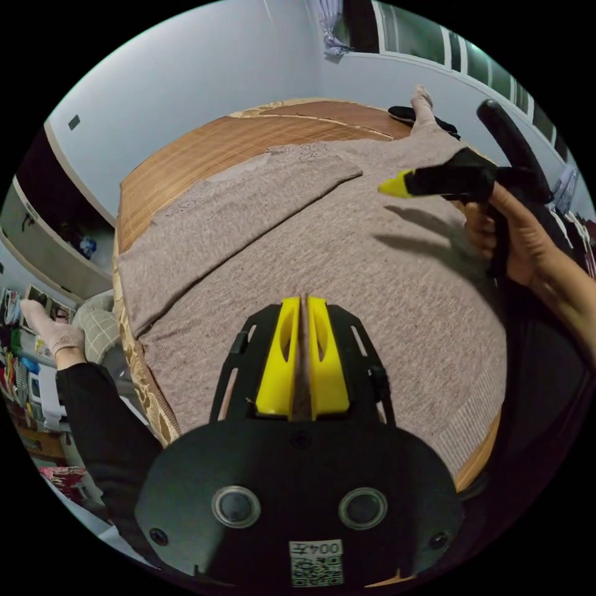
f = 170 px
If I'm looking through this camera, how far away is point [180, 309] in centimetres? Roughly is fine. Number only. 20
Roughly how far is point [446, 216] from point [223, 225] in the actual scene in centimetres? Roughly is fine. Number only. 41
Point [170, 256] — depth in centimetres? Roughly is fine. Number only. 24
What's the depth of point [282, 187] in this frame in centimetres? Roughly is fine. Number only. 28
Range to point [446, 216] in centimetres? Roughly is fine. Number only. 24
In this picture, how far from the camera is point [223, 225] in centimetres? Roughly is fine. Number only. 25
